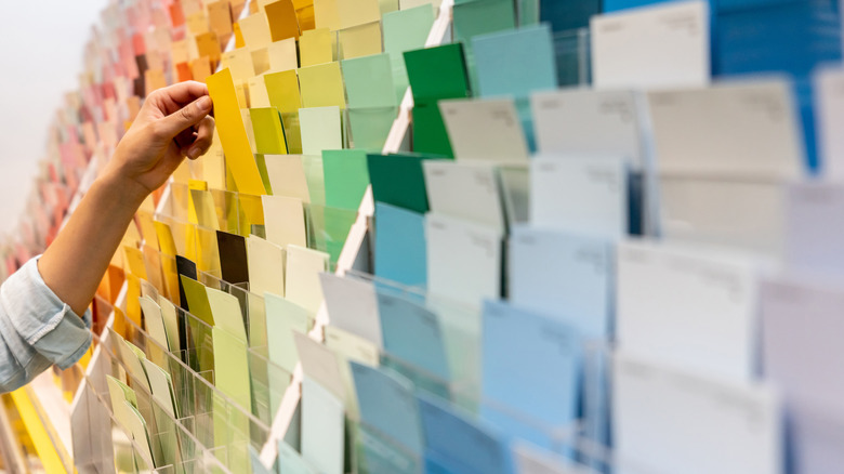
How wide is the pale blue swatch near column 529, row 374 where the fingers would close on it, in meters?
0.065 meters
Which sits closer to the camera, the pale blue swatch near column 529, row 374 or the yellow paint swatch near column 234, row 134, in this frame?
the pale blue swatch
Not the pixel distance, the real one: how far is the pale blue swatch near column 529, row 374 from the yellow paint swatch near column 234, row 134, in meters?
0.486 meters
